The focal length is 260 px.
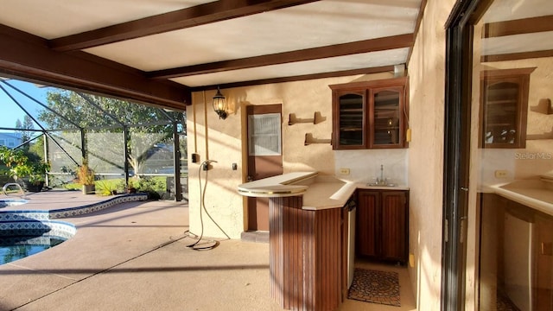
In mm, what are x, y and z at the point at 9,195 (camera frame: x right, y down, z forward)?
(-7889, 1185, 7641)

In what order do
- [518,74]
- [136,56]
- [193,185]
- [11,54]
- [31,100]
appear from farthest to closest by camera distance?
1. [31,100]
2. [193,185]
3. [136,56]
4. [11,54]
5. [518,74]

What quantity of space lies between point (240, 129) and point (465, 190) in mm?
3098

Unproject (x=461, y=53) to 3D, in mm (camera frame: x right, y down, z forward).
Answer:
(883, -484, 1234)

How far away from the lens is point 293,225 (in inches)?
80.1

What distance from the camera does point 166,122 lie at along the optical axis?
6711mm

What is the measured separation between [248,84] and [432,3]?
2.66 meters

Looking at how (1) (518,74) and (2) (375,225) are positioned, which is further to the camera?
(2) (375,225)

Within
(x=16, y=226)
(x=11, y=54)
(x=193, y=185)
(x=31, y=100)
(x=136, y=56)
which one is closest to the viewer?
(x=11, y=54)

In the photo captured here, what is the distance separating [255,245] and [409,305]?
2064mm

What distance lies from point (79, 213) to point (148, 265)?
401cm

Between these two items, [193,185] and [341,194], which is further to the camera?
[193,185]

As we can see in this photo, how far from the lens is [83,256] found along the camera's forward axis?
3.44 m

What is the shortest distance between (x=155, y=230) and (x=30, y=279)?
183cm

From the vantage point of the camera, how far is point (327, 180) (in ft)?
11.6

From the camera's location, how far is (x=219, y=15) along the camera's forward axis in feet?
5.91

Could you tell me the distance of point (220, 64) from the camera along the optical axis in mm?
2979

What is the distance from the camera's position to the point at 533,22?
2.34 feet

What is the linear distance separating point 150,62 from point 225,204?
2229mm

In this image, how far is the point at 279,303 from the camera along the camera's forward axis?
221 centimetres

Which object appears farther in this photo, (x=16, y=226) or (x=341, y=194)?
(x=16, y=226)

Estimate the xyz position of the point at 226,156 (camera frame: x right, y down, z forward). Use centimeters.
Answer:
(-77, 2, 403)

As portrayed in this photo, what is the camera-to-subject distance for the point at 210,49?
8.61 feet
